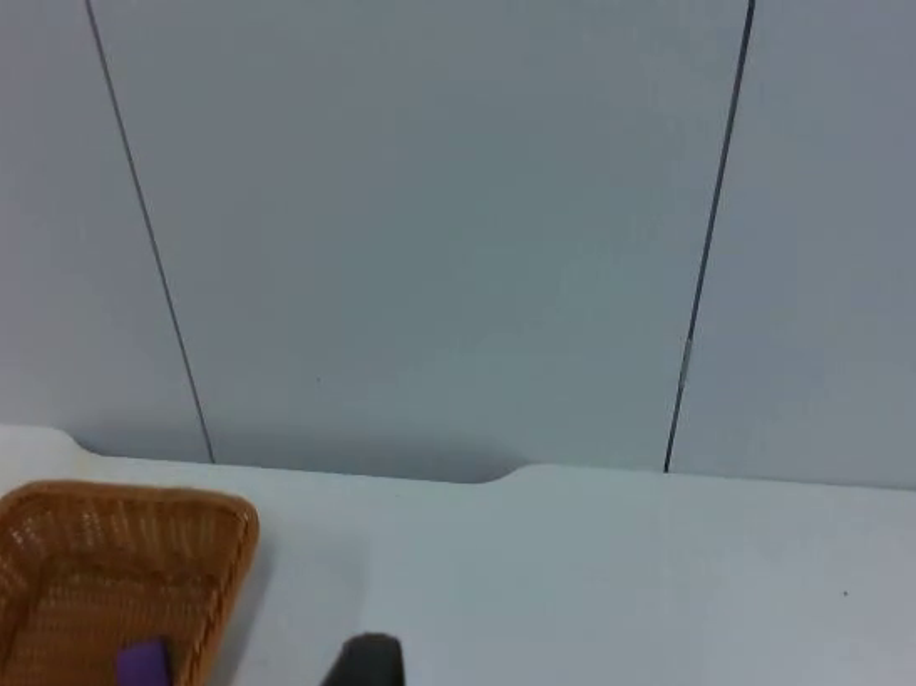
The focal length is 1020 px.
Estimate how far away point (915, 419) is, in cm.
76.3
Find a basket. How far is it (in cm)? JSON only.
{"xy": [71, 573], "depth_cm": 77.0}
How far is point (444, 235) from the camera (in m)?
0.70
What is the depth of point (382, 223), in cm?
70.2
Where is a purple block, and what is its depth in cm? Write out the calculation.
Position in the image: (141, 661)
Endpoints: (117, 682), (167, 675)
Apparent span = sqrt((167 - 117)^2 + (682 - 675)^2) = 50 px
Real span: about 3.2 cm
Depth = focal length * real span / apparent span = 1020 * 3.2 / 50 = 65.3 cm
